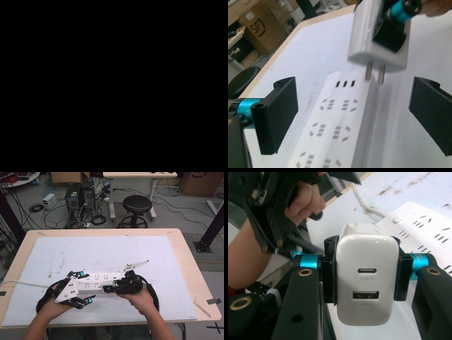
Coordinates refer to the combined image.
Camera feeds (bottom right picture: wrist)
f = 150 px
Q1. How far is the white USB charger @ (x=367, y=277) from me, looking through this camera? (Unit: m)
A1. 0.087 meters.

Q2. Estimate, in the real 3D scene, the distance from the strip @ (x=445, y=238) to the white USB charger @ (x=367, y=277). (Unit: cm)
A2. They're about 14.9 centimeters apart.

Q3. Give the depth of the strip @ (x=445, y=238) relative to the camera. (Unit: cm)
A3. About 17.9 centimeters from the camera.

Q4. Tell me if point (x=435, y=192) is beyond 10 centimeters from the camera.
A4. Yep.

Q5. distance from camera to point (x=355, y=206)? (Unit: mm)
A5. Roughly 401 millimeters.

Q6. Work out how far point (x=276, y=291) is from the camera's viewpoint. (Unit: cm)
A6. Estimated at 7.5 centimeters.

